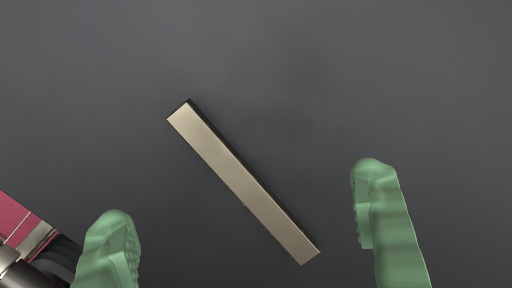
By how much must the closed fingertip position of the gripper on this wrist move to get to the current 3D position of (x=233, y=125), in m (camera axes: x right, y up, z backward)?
(-0.014, 0.045, -0.151)

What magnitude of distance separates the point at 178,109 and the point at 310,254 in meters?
0.17

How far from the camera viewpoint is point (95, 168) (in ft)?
1.08

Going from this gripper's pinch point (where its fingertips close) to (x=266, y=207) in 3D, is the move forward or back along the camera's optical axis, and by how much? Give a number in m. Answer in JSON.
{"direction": "forward", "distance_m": 0.154}

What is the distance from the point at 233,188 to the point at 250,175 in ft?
0.06

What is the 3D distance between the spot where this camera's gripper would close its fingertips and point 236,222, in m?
0.18

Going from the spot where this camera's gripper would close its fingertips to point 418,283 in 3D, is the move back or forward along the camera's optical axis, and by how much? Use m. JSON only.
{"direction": "back", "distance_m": 0.083}

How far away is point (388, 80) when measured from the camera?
314 millimetres

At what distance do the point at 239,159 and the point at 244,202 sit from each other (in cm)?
3.8

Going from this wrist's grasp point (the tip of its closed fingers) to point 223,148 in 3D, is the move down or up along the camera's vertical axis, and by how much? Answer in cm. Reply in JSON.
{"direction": "up", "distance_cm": 2.5}

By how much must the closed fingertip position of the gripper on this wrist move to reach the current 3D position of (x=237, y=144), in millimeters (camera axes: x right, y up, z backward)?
(-11, 29, -156)

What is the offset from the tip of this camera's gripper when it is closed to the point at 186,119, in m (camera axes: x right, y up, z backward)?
(-0.050, 0.049, -0.131)

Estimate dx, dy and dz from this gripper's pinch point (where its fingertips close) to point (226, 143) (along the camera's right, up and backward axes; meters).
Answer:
(-0.019, 0.030, -0.143)

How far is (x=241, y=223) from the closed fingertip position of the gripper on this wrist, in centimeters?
18.3

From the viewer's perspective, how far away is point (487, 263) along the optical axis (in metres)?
0.37

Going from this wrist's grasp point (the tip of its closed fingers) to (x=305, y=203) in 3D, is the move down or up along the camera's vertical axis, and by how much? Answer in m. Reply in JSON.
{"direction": "down", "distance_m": 0.025}

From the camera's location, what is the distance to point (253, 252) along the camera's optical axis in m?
0.36

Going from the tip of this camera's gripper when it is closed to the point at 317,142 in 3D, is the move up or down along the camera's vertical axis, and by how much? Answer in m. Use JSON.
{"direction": "up", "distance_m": 0.030}

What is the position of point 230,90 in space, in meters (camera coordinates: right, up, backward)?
(-0.021, 0.045, -0.314)

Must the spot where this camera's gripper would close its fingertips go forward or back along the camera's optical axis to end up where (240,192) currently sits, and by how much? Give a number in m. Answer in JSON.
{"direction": "forward", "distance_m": 0.149}
